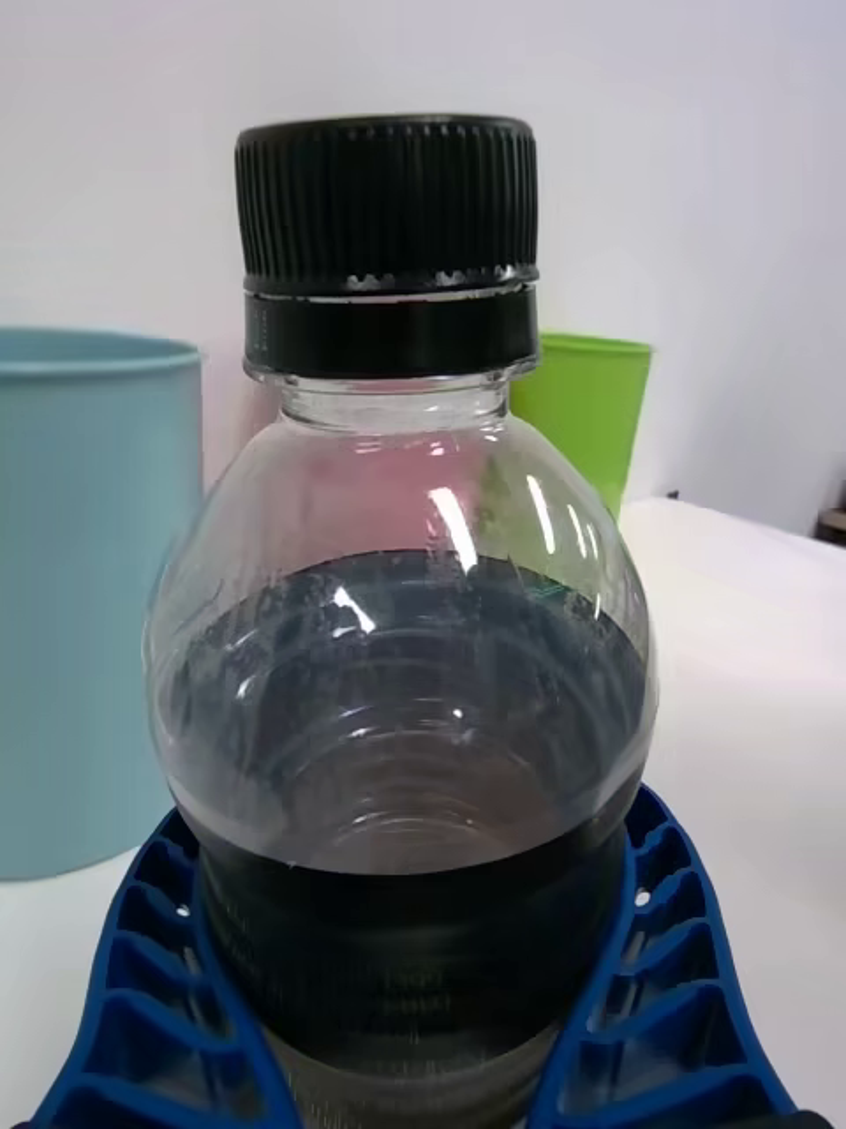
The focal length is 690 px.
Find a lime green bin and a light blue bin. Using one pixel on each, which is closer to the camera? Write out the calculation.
Lime green bin: pixel (591, 401), depth ≈ 56.1 cm
Light blue bin: pixel (97, 464), depth ≈ 25.3 cm
Compare the depths: 25.3 < 56.1
Closer to the camera: light blue bin
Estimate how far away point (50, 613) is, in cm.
26.4
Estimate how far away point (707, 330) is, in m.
0.92
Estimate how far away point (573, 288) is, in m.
0.73
